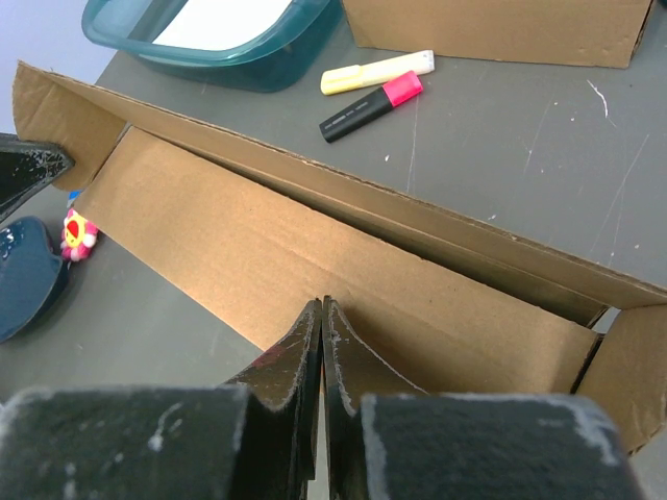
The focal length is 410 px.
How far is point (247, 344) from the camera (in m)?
0.365
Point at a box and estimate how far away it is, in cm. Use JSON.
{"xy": [557, 31], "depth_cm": 32.9}
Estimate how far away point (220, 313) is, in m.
0.169
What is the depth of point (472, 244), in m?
0.132
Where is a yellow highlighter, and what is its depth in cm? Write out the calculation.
Position in the image: (339, 80)
Edges: (321, 84), (434, 60)
Size in the image = sqrt((434 - 321)**2 + (84 - 60)**2) = 116 px
Actual size ~ 11.6 cm
Distance from the camera = focal length * actual size / size in the image = 410 * 11.6 / 116 = 41.0 cm
